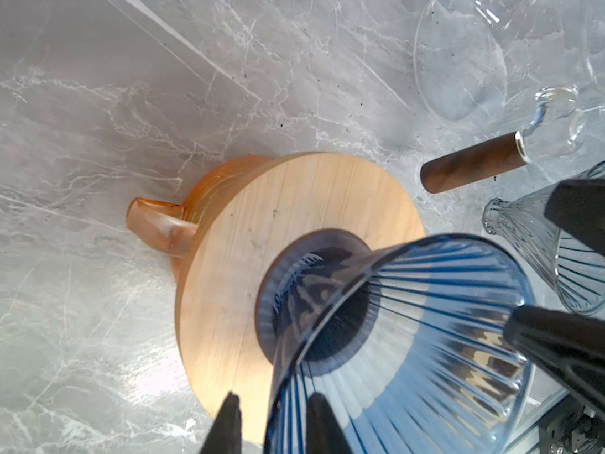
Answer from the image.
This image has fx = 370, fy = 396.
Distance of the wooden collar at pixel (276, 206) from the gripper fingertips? 6.9cm
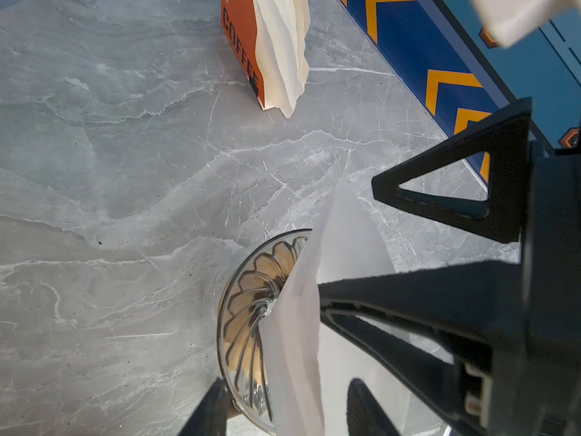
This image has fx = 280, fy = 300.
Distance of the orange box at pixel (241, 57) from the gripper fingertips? 37.8cm
